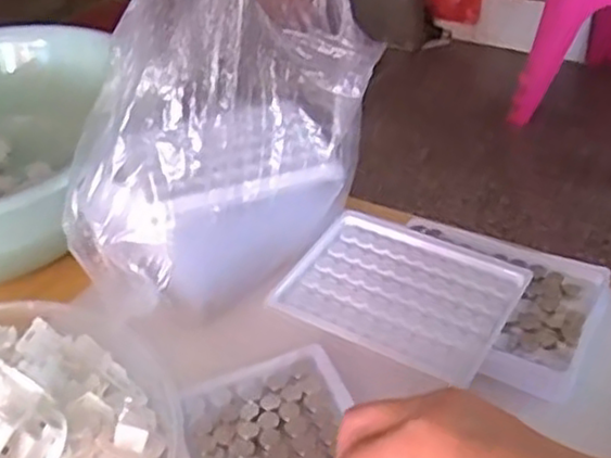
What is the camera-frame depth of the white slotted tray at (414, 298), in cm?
45.5
